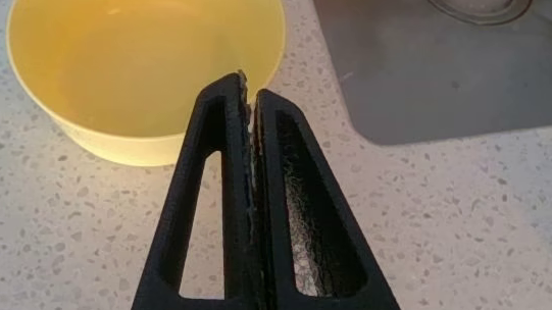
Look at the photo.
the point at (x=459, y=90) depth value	60.9 centimeters.
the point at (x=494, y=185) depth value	31.8 centimeters.
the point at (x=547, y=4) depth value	67.3 centimeters.
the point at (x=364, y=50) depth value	61.9 centimeters.
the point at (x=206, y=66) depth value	32.4 centimeters.
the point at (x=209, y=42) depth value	32.8 centimeters.
